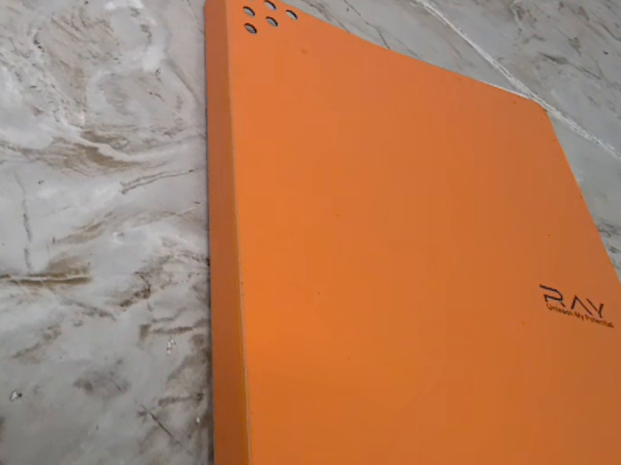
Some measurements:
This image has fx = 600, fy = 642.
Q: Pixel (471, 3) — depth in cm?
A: ~52.6 cm.
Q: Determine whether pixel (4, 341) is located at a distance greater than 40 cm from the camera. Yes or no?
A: No.
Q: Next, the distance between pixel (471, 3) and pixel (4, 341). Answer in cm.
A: ~44.8 cm.
